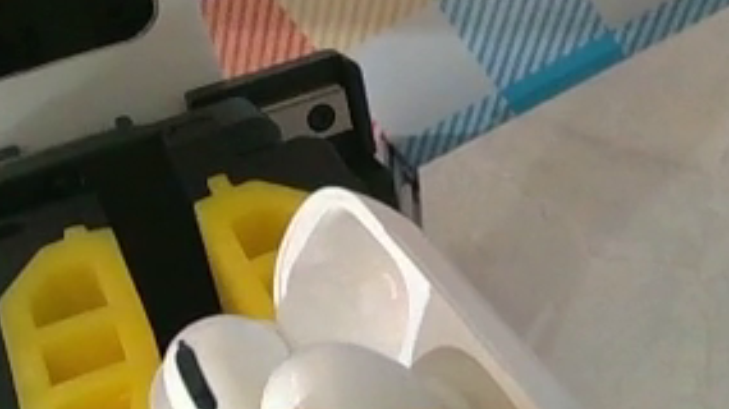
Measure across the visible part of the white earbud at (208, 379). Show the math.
Physical span ≈ 1.4 cm
Edges: (170, 403), (280, 337)
Span in pixels = √((280 - 170)² + (403 - 337)²) = 128 px
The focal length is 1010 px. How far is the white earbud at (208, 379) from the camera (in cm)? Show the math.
Distance = focal length · physical span / span in pixels = 1010 · 1.4 / 128 = 11.0 cm
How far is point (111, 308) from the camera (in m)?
0.143
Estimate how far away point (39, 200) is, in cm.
17.2
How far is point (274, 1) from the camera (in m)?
0.673
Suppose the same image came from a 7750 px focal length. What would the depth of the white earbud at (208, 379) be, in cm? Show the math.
Distance = focal length · physical span / span in pixels = 7750 · 1.4 / 128 = 84.8 cm
